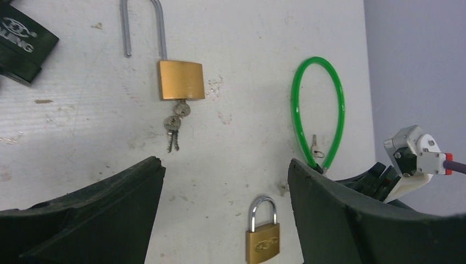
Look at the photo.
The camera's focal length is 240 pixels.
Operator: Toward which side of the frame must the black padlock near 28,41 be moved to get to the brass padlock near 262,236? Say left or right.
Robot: right
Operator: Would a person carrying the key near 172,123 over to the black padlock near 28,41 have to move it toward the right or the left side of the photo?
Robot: left
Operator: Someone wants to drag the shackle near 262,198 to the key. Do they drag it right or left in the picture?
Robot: left
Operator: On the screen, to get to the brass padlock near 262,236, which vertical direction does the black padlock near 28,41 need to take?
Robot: down
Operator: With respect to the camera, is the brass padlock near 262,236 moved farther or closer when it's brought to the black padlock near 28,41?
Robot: closer
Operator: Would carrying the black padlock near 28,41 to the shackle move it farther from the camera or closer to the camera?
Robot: farther
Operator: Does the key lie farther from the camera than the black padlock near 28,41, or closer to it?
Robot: farther
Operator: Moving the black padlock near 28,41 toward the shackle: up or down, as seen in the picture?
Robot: down
